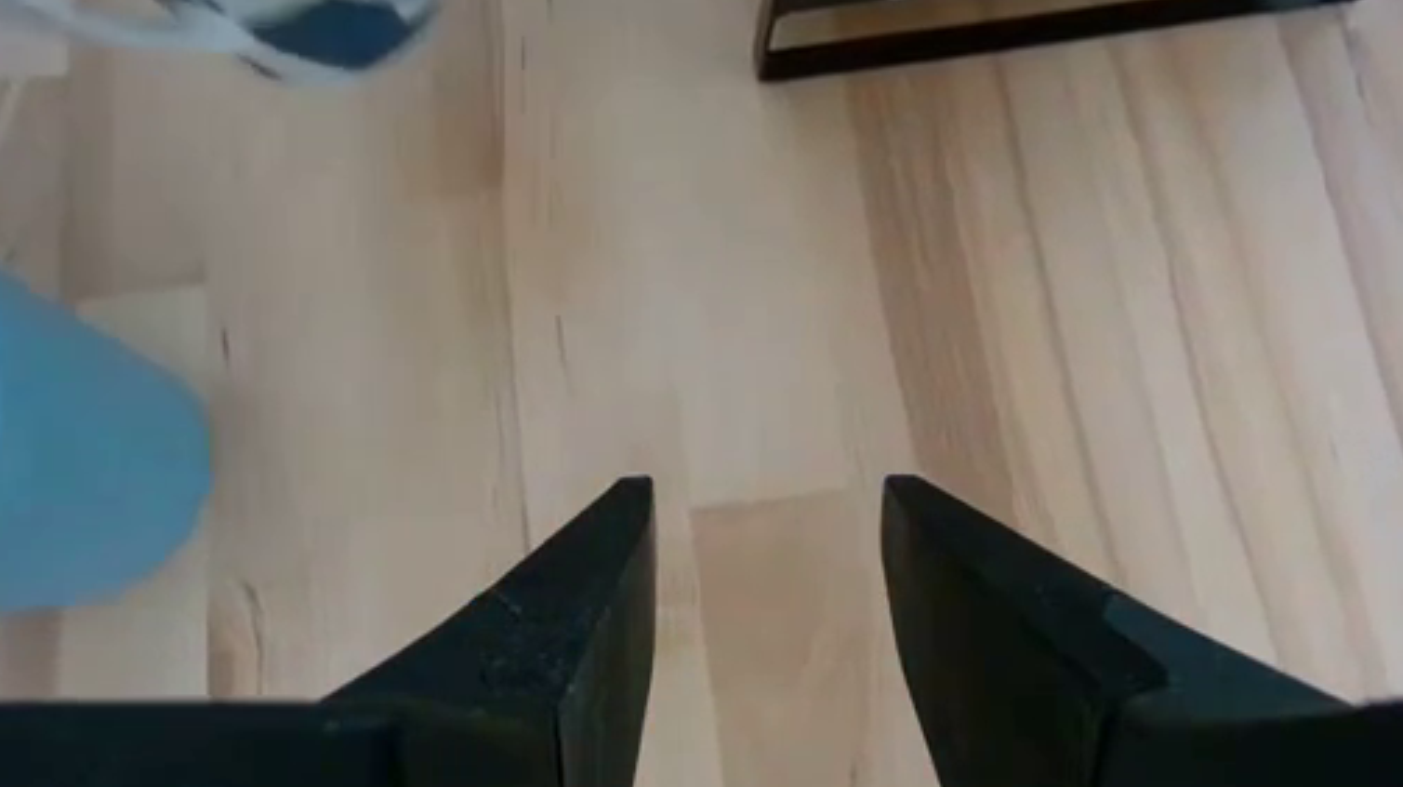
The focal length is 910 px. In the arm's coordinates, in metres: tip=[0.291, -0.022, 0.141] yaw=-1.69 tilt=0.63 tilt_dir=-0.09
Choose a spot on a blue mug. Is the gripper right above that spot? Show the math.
Blue mug: at (9, 445)
Going straight down, the gripper lands at: (743, 570)
Error right in the picture ≈ -0.145 m
Error up in the picture ≈ 0.019 m
Picture right, in the arm's axes = (cos(yaw), sin(yaw)) = (cos(-1.69), sin(-1.69)) = (-0.119, -0.993)
Picture up, in the arm's axes = (-sin(yaw), cos(yaw)) = (0.993, -0.119)
Move = error right × picture right + error up × picture up = -0.145 × (-0.119, -0.993) + 0.019 × (0.993, -0.119) = (0.036, 0.142) m
Target = tip + move = (0.291, -0.022) + (0.036, 0.142) = (0.327, 0.120) m
Length of the move = √(0.036² + 0.142²) = 0.146 m
Lined up (within 0.02 m)? 0.146 ≥ 0.02, so no
